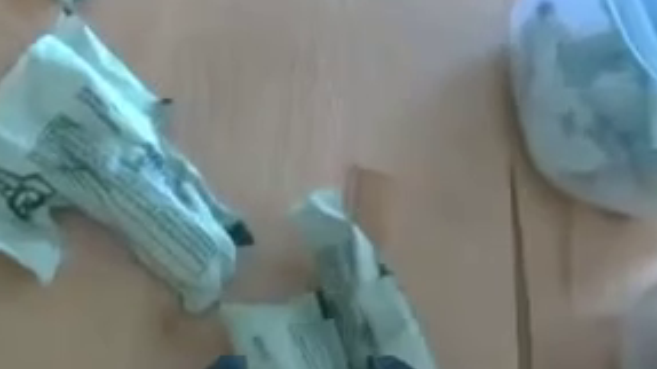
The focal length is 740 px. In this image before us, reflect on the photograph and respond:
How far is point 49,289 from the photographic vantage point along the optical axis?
13.6 centimetres

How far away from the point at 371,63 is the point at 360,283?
71 millimetres

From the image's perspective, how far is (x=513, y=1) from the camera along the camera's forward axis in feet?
0.73

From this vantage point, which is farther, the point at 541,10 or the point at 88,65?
the point at 541,10

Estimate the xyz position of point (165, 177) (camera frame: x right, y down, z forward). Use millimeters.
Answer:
(-32, -1, 143)

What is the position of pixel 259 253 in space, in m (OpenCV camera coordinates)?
(-0.015, 0.015, 0.156)

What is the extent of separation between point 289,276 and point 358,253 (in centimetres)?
2.0

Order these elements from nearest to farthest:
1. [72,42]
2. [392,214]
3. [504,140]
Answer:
[72,42] < [392,214] < [504,140]

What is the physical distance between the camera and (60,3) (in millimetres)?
168

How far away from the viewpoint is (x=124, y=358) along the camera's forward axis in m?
0.14

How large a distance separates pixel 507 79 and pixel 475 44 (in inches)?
0.50

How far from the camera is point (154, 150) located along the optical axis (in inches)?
5.70

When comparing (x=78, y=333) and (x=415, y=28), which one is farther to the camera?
(x=415, y=28)

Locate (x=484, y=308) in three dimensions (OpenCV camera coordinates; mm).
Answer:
(34, 28, 170)

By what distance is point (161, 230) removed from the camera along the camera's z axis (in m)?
0.14

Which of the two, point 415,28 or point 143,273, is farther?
point 415,28

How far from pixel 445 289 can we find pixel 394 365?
0.07 metres

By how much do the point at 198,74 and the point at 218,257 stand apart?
5.0 centimetres

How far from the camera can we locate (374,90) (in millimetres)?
190

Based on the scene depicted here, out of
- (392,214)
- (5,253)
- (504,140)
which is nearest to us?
(5,253)

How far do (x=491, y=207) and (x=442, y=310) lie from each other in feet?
0.10

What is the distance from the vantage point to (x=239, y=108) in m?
0.17

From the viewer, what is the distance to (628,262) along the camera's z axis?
0.19 metres
